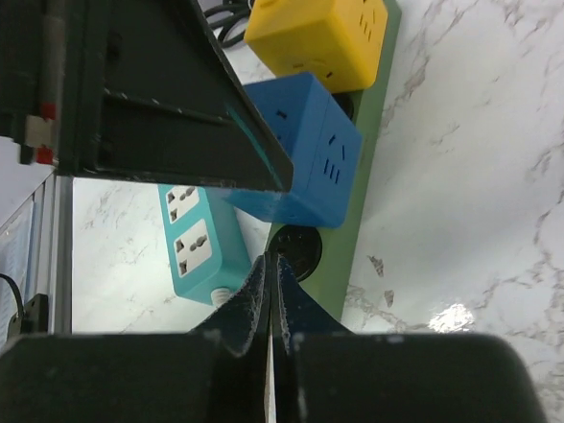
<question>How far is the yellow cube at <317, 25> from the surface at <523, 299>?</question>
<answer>16.4 cm.</answer>
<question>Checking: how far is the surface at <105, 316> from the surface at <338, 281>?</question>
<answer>25.3 cm.</answer>
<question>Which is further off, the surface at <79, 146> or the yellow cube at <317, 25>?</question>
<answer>The yellow cube at <317, 25>.</answer>
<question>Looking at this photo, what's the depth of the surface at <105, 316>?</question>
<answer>35.7 cm.</answer>
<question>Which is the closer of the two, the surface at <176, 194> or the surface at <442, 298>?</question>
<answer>The surface at <442, 298>.</answer>
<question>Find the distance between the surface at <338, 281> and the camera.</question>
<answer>21.6 cm.</answer>
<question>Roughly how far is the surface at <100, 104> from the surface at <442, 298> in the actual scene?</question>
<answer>17.6 cm.</answer>
